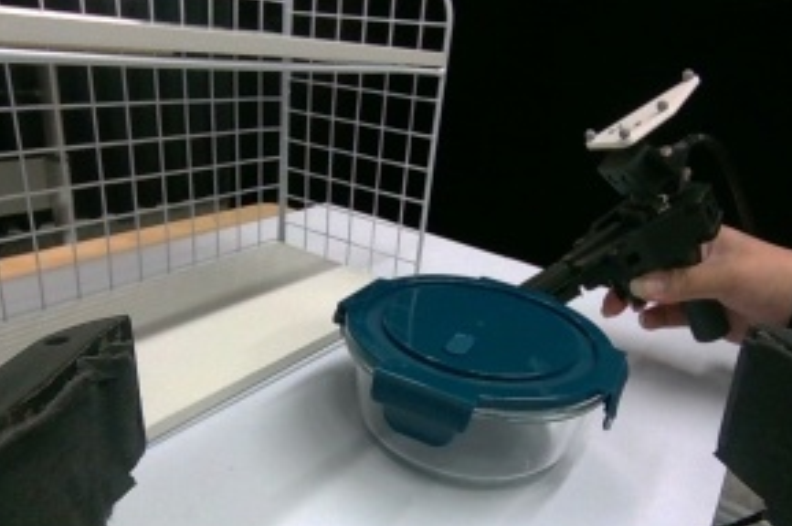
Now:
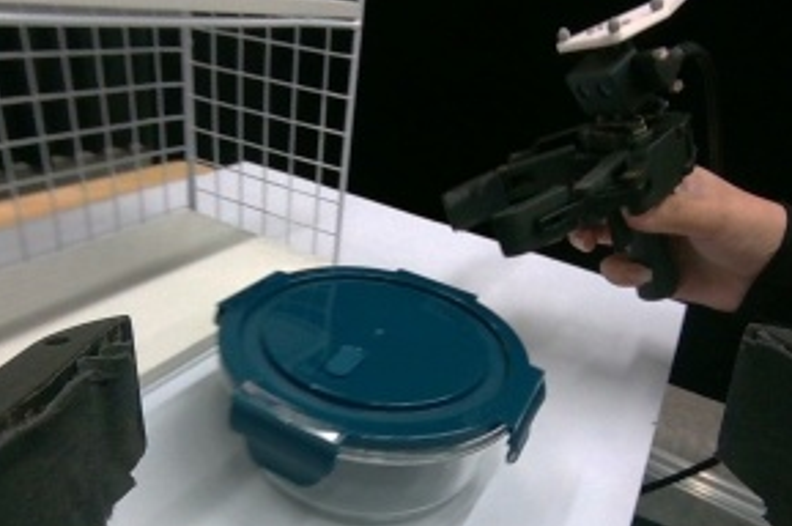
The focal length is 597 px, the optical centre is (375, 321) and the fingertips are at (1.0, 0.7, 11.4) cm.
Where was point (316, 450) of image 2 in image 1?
[451, 409]
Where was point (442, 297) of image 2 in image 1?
[528, 299]
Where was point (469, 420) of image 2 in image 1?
[571, 388]
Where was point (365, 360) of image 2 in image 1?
[476, 343]
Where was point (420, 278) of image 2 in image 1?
[506, 285]
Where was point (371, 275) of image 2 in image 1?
[464, 282]
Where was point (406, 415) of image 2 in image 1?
[519, 383]
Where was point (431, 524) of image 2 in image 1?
[533, 490]
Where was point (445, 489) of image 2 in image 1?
[546, 456]
